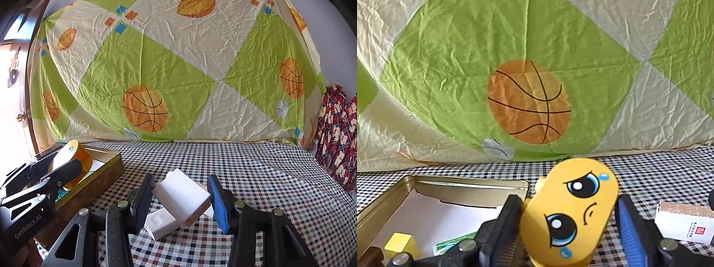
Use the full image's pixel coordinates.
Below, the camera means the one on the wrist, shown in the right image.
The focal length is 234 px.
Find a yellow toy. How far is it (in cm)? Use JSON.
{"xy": [571, 216], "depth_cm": 10.4}
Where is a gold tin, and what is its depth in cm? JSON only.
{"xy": [460, 184], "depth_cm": 29.5}
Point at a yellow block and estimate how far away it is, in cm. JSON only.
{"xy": [401, 245], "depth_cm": 17.2}
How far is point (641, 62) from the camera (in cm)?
44.6
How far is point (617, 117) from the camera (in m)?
0.47
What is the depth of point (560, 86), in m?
0.42
